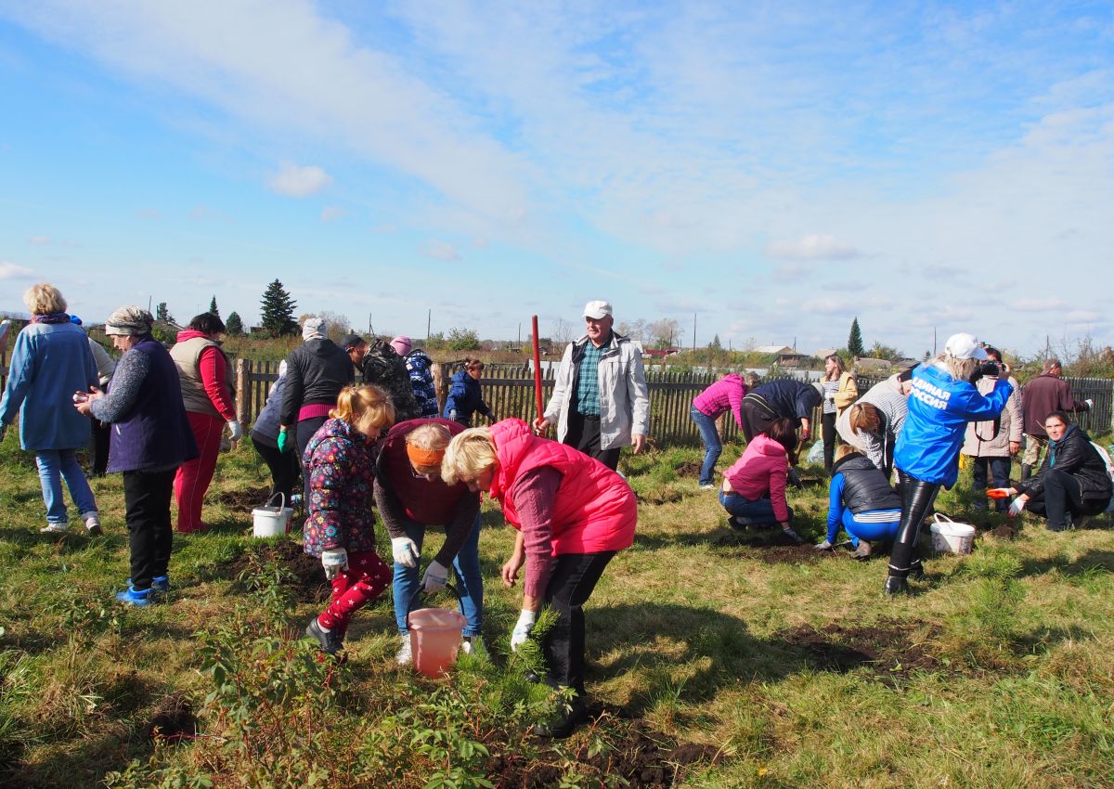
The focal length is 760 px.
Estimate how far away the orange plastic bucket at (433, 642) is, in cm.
337.5
